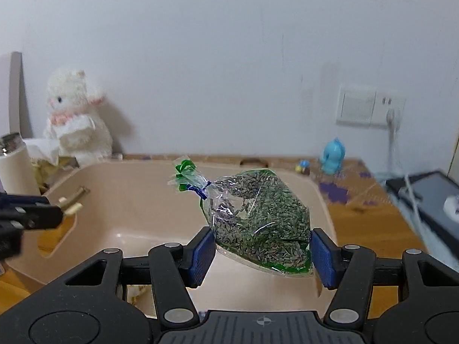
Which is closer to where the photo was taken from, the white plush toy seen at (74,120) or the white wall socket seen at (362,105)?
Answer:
the white plush toy
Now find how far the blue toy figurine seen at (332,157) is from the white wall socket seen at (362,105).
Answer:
155 millimeters
